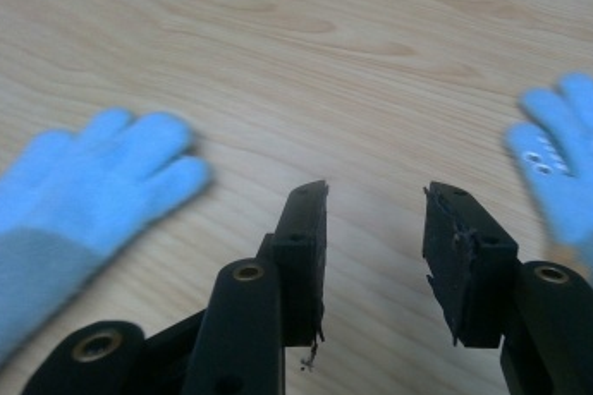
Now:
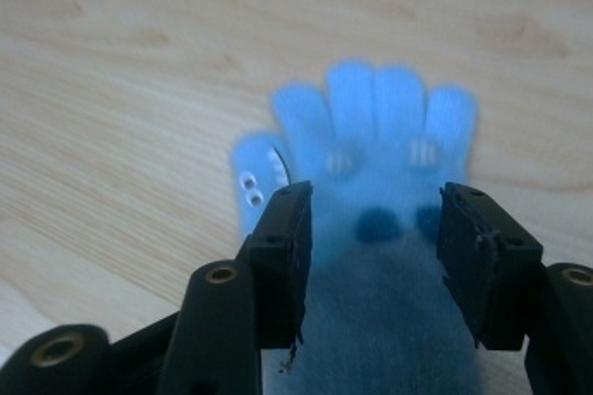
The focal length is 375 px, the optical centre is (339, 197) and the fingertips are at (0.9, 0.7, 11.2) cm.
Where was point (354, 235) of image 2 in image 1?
out of view
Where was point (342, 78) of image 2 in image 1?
[575, 85]
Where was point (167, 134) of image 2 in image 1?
[440, 122]
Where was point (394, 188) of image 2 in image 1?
out of view
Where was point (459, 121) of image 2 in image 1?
out of view
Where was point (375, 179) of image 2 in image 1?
out of view
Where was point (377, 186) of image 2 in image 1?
out of view
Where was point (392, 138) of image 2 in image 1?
out of view
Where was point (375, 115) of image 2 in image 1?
out of view
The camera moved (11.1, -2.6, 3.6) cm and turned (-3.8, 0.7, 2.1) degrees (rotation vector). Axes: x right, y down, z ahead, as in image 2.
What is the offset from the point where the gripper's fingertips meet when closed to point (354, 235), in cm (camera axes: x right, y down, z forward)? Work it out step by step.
In image 1: out of view, so can't triangulate
Depth by eye ~ 9.8 cm
Right of the camera = (x - centre x) * depth / focal length = (354 - 339) * 9.8 / 375 = 0.4 cm
Down from the camera = (y - centre y) * depth / focal length = (235 - 197) * 9.8 / 375 = 1.0 cm
Offset = (right, down, depth) - fingertips = (0.4, 1.0, 9.8) - (0.9, 0.7, 11.2) = (-0.5, 0.3, -1.4) cm
Between the fingers? yes
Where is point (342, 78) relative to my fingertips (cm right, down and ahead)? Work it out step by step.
In image 1: (575, 85)
Lens distortion: small
With the camera's turn undone = (575, 85) rotated by (3.8, -0.7, -2.1) degrees = (569, 50)
Shift in x = 569 - 342 = 227 px
Pixels from centre = 569 - 339 = 230 px
Depth = (focal length * move right - pixels from centre * move ahead) / shift = (375 * 11.1 - 230 * 3.6) / 227 = (4162.5 - 828) / 227 = 3334.5 / 227 = 14.7 cm
Right of the camera = (x - centre x) * depth / focal length = (342 - 339) * 14.7 / 375 = 0.1 cm
Down from the camera = (y - centre y) * depth / focal length = (78 - 197) * 14.7 / 375 = -4.7 cm
Offset = (right, down, depth) - fingertips = (0.1, -4.7, 14.7) - (0.9, 0.7, 11.2) = (-0.8, -5.4, 3.5) cm
Between the fingers? no
